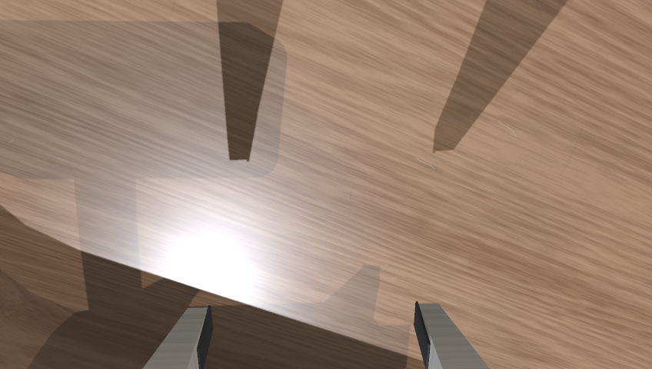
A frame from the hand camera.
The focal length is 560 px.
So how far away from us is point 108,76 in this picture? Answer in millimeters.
about 155 millimeters

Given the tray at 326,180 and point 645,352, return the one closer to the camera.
the tray at 326,180

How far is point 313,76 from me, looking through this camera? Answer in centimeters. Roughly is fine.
about 16 centimeters

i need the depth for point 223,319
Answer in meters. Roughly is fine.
about 0.19 meters

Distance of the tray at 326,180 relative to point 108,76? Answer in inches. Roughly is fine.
about 3 inches

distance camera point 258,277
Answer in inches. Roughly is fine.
about 7 inches

